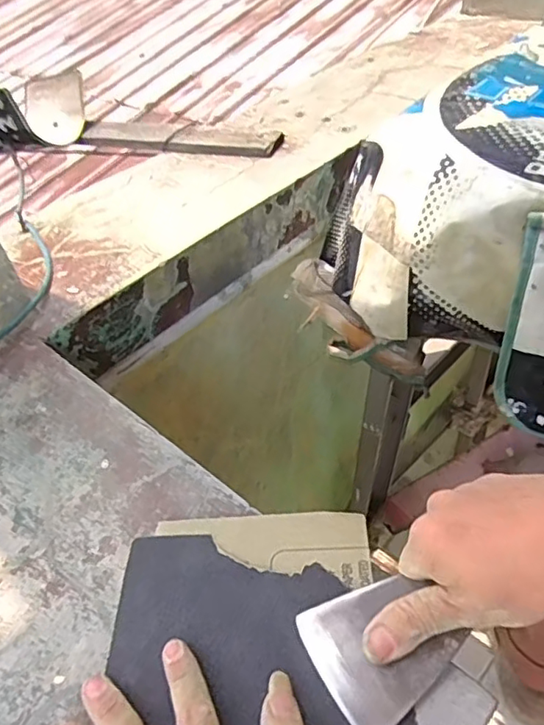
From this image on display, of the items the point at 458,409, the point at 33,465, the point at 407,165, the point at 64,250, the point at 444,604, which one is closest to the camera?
the point at 444,604

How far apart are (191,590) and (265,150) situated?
0.587 m

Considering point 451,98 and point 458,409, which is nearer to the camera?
point 451,98

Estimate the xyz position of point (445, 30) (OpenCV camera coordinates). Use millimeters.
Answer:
(326, -622, 1078)

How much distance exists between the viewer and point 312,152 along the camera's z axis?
2.477ft

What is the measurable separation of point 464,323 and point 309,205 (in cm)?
26.7

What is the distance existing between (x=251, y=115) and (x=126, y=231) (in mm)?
335

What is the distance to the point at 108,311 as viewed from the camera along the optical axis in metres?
0.570

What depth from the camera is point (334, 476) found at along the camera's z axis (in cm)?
123.2

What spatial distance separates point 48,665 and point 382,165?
49.1cm

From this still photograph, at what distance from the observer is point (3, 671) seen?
0.321 metres

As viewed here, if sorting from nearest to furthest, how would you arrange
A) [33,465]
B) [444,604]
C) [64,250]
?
[444,604], [33,465], [64,250]

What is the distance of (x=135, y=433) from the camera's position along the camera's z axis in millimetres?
435

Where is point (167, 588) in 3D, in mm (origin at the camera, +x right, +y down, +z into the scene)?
(-62, 135, 343)

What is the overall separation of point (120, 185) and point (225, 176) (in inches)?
5.48

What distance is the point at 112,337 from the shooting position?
0.590 meters

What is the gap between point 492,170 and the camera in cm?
48.4

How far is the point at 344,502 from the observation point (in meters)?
1.271

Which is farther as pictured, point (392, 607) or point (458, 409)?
point (458, 409)

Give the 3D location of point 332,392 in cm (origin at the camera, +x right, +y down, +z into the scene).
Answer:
(11.3, 5.6, 107.5)

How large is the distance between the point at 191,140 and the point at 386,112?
0.927 ft

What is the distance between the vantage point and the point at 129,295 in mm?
584

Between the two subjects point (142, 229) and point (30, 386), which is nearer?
point (30, 386)
